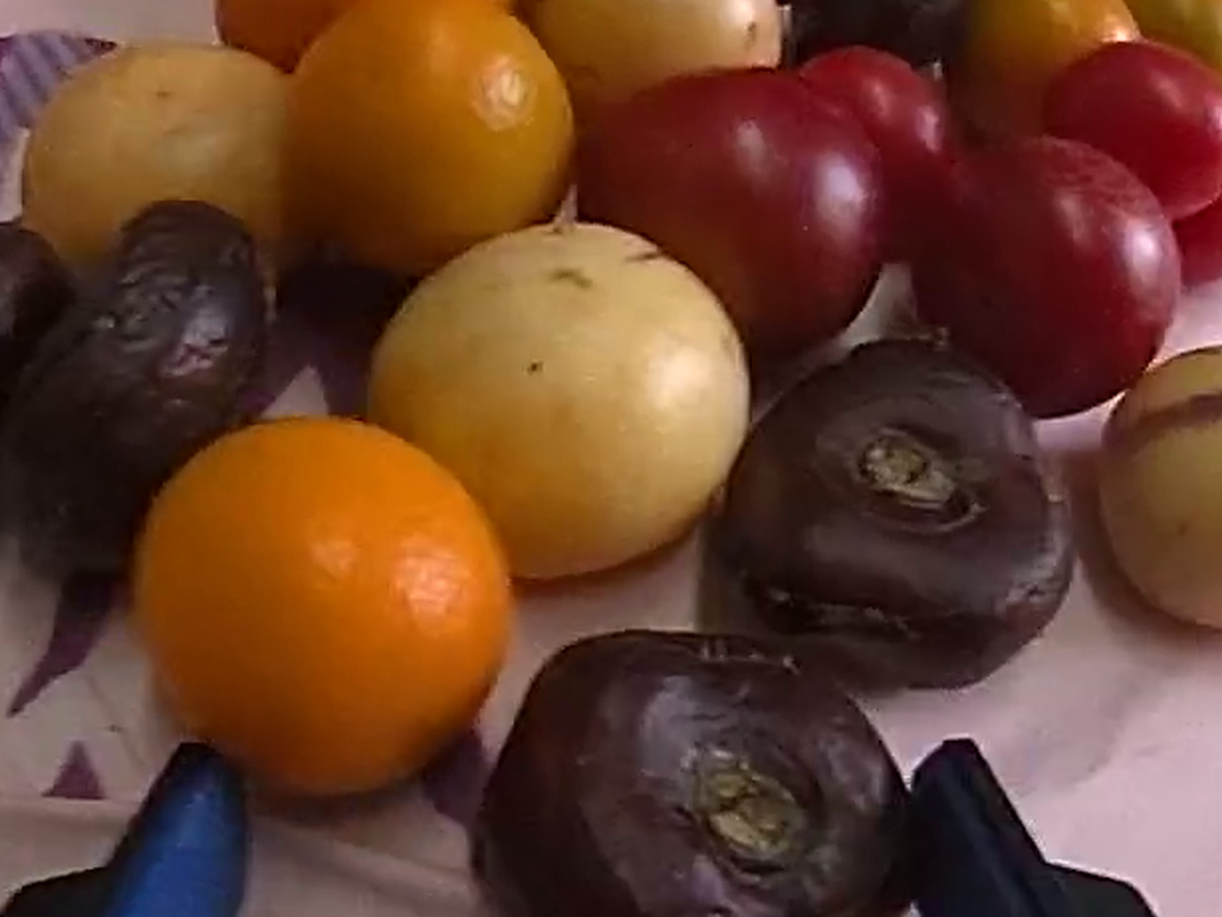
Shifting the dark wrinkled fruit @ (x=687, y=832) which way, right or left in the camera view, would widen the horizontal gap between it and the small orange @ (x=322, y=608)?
right

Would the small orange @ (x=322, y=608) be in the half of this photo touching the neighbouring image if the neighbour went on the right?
no

